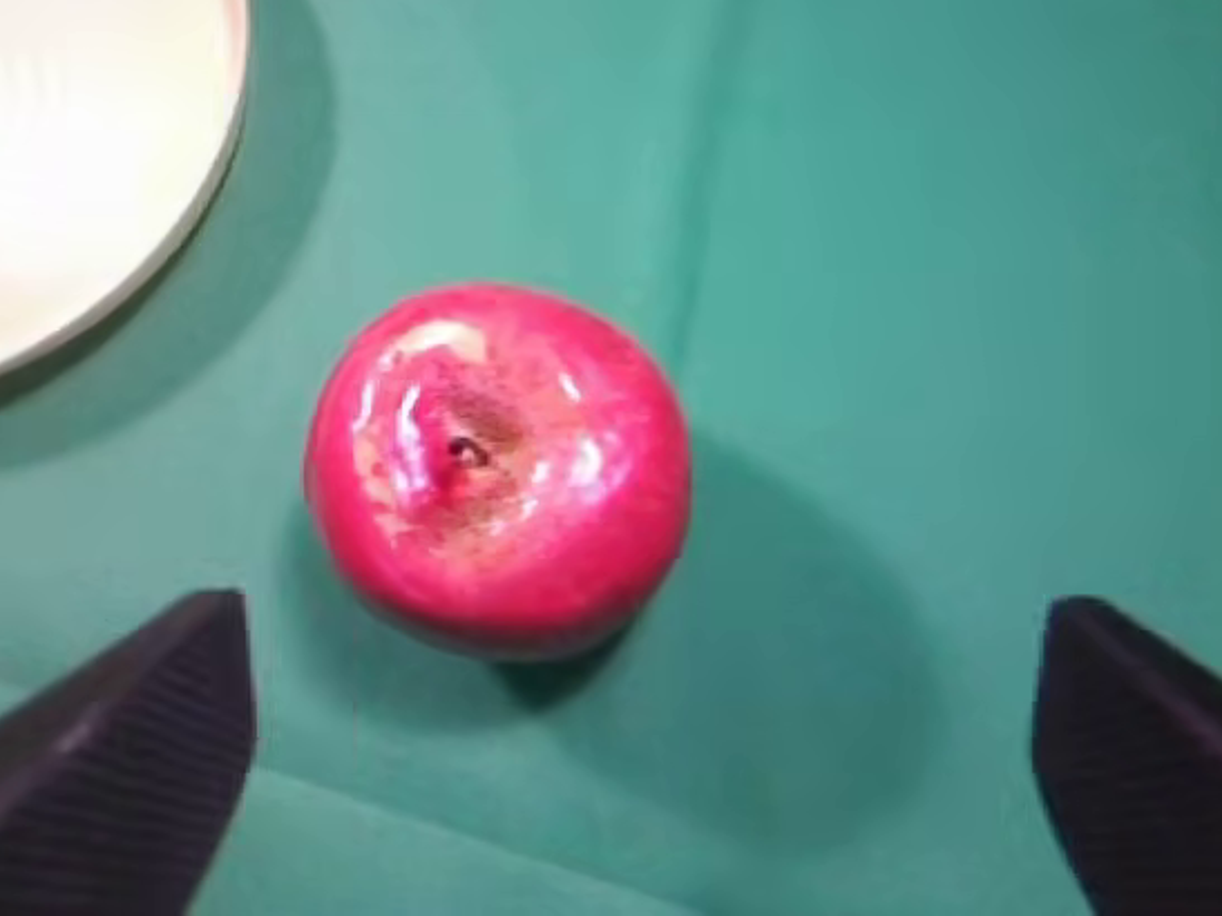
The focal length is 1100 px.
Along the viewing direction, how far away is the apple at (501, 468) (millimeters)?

205 millimeters

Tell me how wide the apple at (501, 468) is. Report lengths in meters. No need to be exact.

0.08 meters

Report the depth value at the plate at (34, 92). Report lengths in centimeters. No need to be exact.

31 centimeters

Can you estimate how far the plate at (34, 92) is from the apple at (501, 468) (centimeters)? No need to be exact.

20 centimeters

